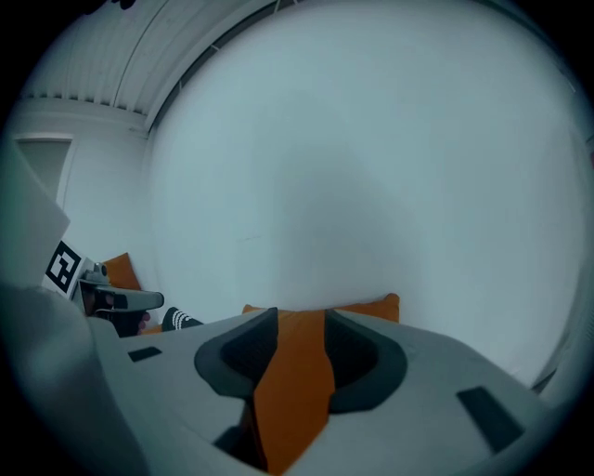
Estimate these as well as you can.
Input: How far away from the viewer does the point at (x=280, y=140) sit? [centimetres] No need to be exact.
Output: ~34 centimetres
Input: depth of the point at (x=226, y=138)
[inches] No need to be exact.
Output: ~17 inches
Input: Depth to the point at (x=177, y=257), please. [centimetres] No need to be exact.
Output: ~64 centimetres
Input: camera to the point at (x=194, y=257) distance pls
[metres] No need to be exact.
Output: ~0.55 metres
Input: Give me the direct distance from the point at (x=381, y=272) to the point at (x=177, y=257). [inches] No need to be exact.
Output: ~37 inches
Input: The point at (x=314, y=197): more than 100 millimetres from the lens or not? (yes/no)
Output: yes
